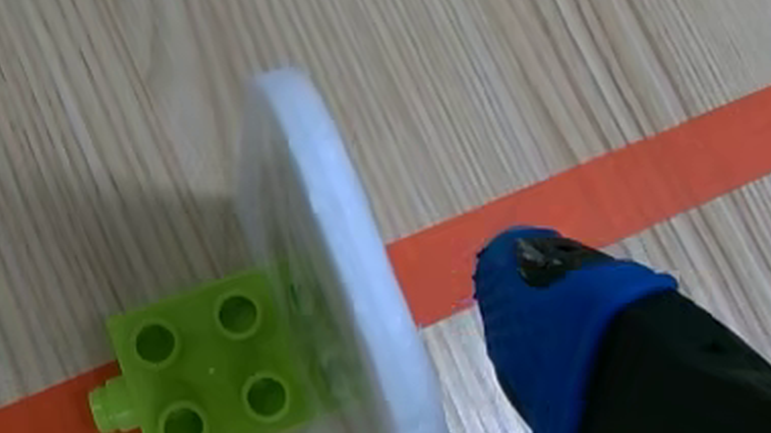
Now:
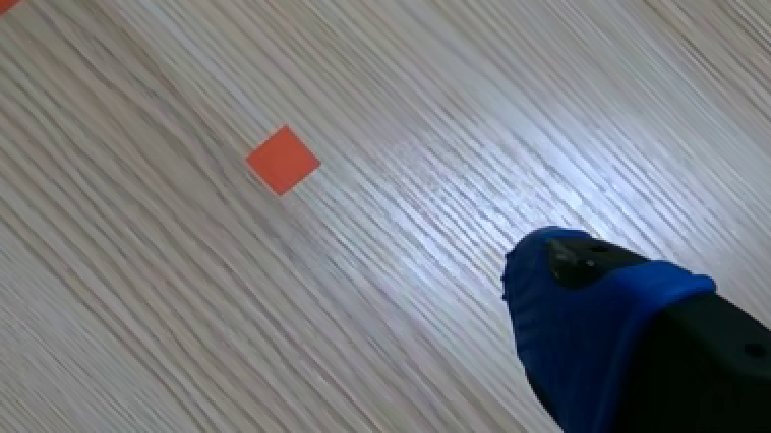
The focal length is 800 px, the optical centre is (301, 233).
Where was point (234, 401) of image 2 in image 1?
out of view
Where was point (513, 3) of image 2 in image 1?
out of view
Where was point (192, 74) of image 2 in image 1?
out of view
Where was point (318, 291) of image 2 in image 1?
out of view
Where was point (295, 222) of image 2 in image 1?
out of view
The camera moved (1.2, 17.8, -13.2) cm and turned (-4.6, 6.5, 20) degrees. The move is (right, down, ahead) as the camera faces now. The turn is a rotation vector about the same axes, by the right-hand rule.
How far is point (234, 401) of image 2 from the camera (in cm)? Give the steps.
Match in image 1: out of view, so can't triangulate
Depth ≈ 27.3 cm
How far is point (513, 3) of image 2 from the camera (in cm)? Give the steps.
Match in image 1: out of view, so can't triangulate
Depth ≈ 31.8 cm
